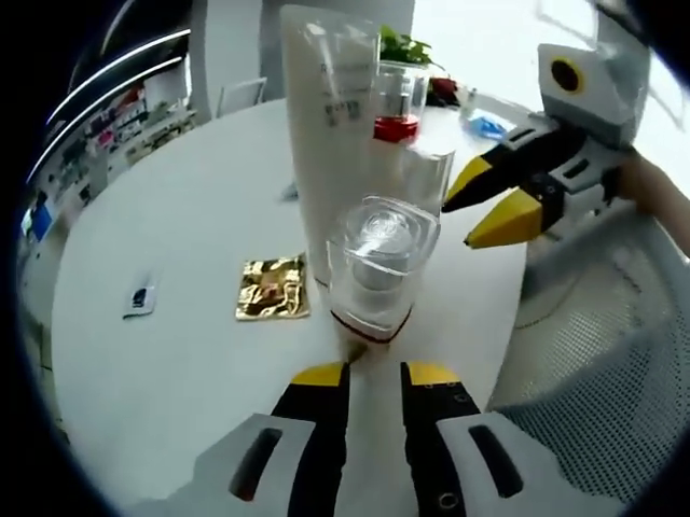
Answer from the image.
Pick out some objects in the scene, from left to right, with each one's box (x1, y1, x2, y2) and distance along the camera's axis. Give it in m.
- white chair: [216, 78, 266, 117]; 0.725 m
- gold foil packet: [235, 254, 309, 321]; 0.182 m
- clear cup: [374, 60, 429, 143]; 0.097 m
- clear cup: [395, 139, 455, 216]; 0.105 m
- blue plastic wrapper: [467, 116, 508, 141]; 0.558 m

